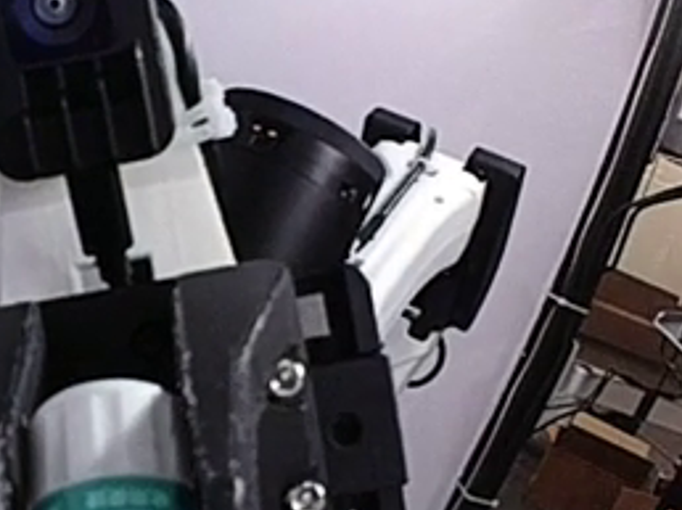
The vector from the surface at [35, 22] to the surface at [77, 416] has a length of 8.4 cm.
The camera sees the surface at [77, 416] at a depth of 10.8 cm.
The surface at [85, 476] lies at roughly 10.1 cm from the camera.
The distance between the lens and the surface at [630, 471] is 368.0 cm.
A straight line from the surface at [630, 471] to the surface at [85, 476] would be 389.9 cm long.
From where the picture was taken, the surface at [247, 54] is about 71.1 cm away.
The depth of the surface at [344, 114] is 74.3 cm.
Judging by eye, the surface at [35, 22] is 15.7 cm from the camera.
